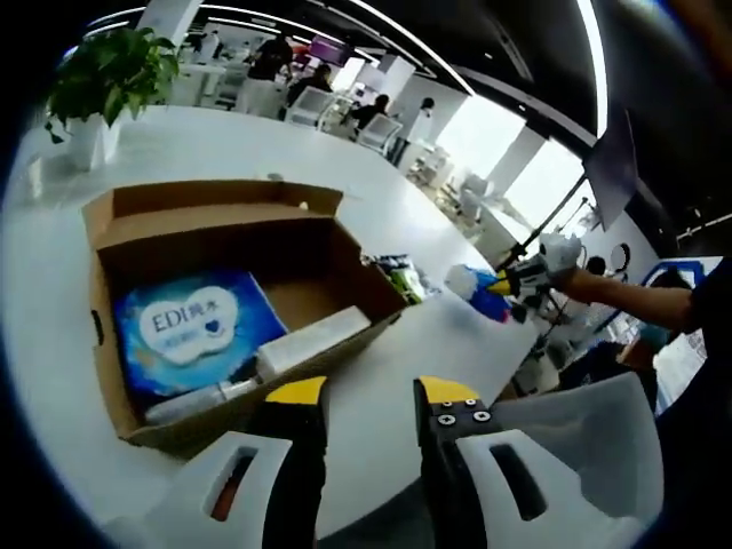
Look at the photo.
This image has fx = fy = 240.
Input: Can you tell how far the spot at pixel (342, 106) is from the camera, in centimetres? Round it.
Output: About 338 cm from the camera.
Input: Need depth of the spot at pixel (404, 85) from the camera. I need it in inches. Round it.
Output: 204 in from the camera.
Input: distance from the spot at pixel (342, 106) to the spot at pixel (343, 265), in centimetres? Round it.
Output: 419 cm or so.
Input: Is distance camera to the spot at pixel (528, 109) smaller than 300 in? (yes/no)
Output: yes
